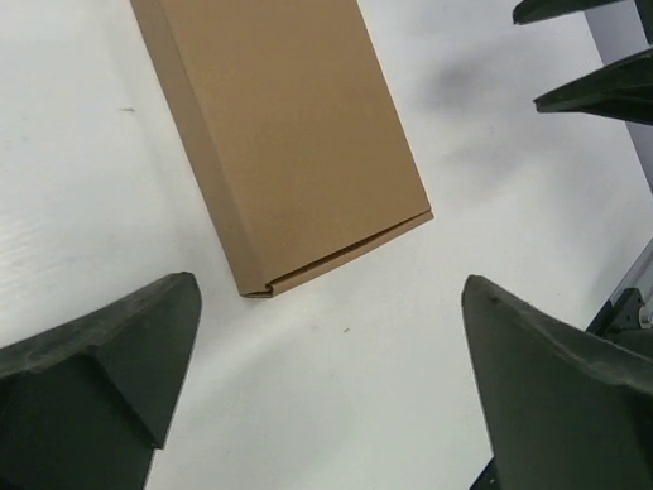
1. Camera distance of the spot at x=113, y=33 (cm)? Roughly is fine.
I'd estimate 24cm.
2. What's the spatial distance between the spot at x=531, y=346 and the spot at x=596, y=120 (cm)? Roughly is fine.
57cm or so.
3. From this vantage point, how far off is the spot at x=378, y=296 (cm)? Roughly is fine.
32cm or so.
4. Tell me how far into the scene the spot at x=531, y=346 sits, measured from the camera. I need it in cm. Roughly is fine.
Close to 9cm.
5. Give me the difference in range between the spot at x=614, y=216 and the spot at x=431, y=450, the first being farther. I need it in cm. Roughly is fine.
Depth difference is 22cm.
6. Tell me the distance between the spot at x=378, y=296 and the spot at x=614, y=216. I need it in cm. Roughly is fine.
Around 37cm.
